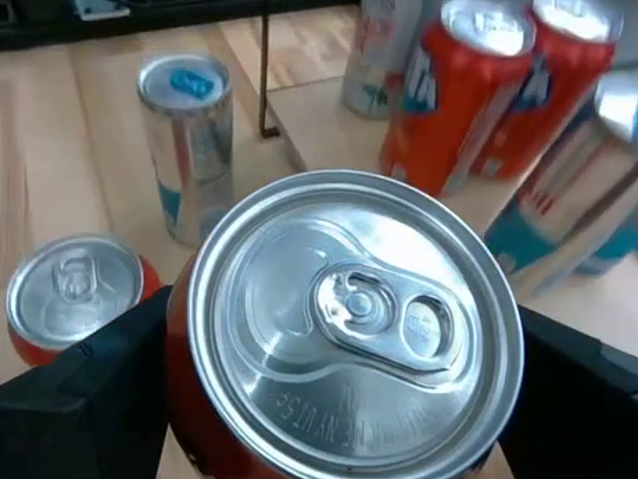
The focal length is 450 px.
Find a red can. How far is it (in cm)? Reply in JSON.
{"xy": [472, 57], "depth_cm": 24.1}
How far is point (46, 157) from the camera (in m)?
0.382
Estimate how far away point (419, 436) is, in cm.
6.3
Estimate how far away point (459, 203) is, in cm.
33.1
